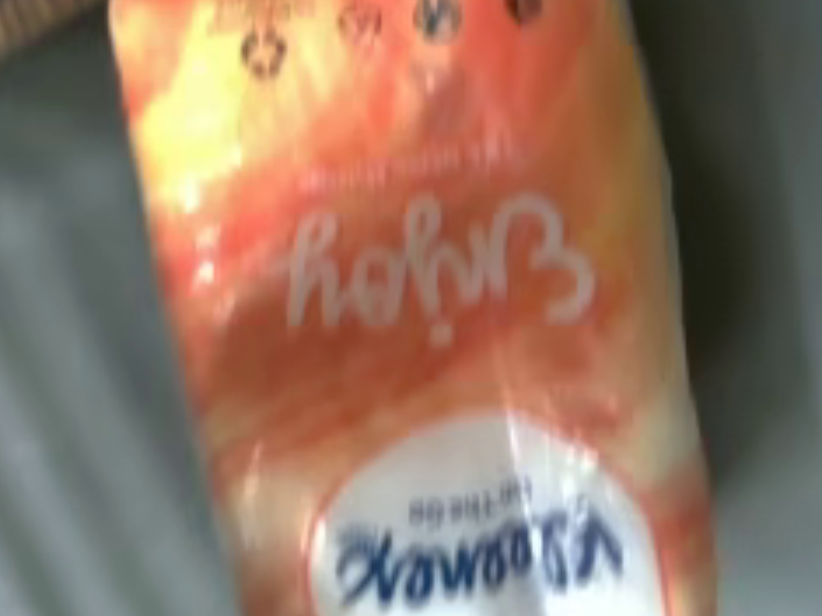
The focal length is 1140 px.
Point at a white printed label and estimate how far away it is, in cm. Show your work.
Pixel: (484, 554)
Edges: (310, 555), (640, 518)
Size in pixels = sqrt((640 - 310)^2 + (555 - 518)^2) = 332 px
Actual size: about 3.4 cm
Distance from the camera = focal length * actual size / size in pixels = 1140 * 3.4 / 332 = 11.7 cm
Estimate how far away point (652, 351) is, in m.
0.113
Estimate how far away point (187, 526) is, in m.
0.155
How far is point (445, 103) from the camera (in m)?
0.111
